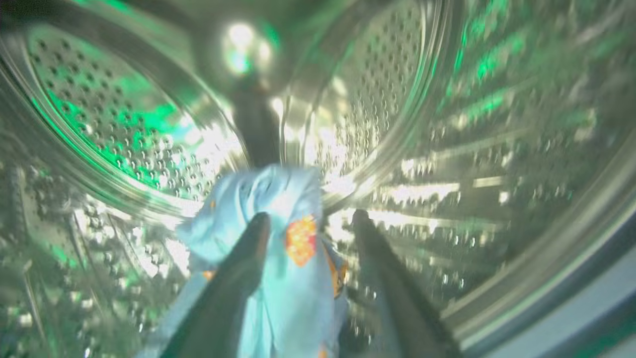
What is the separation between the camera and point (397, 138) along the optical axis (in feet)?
1.105

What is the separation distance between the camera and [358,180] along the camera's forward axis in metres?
0.363
